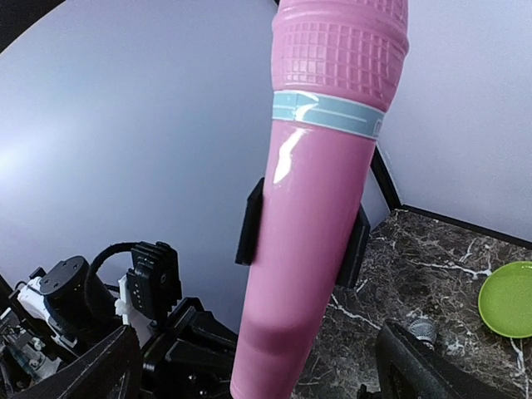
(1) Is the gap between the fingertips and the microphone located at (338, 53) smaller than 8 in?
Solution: Yes.
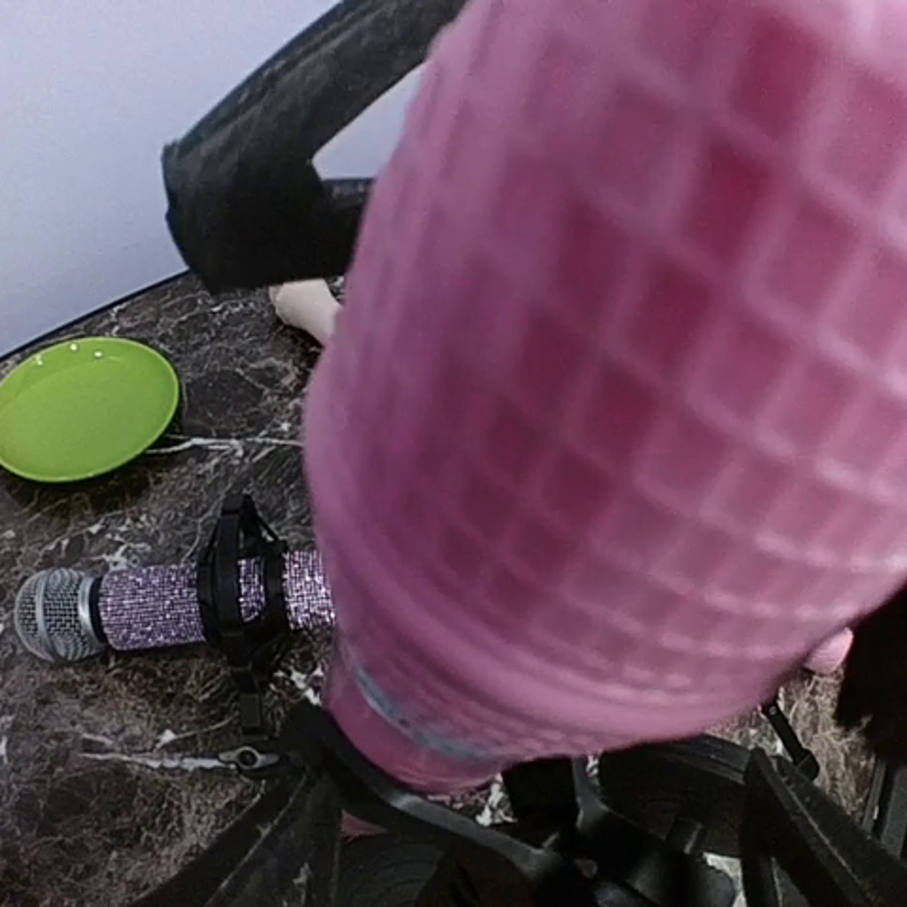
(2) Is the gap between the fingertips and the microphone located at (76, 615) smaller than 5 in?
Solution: No.
